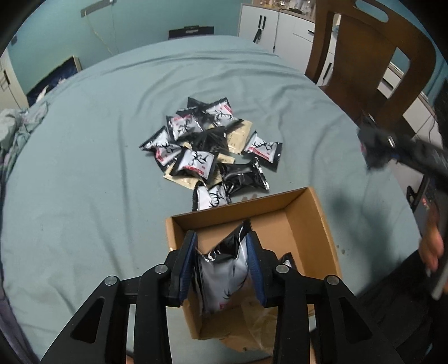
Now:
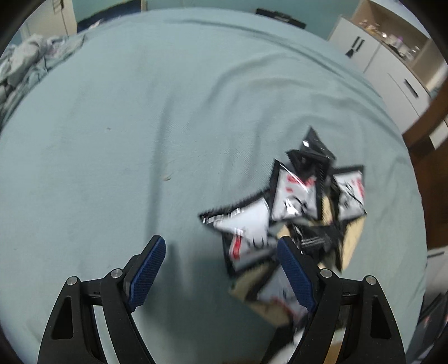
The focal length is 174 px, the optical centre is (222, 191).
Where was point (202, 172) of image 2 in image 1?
[140, 138]
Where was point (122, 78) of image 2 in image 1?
[90, 118]
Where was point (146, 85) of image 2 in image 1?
[105, 116]
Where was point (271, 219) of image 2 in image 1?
[173, 140]
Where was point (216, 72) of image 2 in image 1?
[139, 95]
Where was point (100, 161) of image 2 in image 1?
[93, 154]
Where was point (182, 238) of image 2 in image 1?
[136, 164]
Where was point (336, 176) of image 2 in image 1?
[206, 110]
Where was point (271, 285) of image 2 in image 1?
[179, 162]
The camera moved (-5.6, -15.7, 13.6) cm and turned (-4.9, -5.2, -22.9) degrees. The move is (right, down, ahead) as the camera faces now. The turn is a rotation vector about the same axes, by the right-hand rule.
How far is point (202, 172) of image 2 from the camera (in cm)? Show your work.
Same point in image 1: (140, 138)
Lens distortion: too large to triangulate
Depth by eye ≈ 16.0 cm
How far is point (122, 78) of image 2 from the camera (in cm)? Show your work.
Same point in image 1: (90, 118)
Lens distortion: too large to triangulate
Depth by eye ≈ 18.9 cm
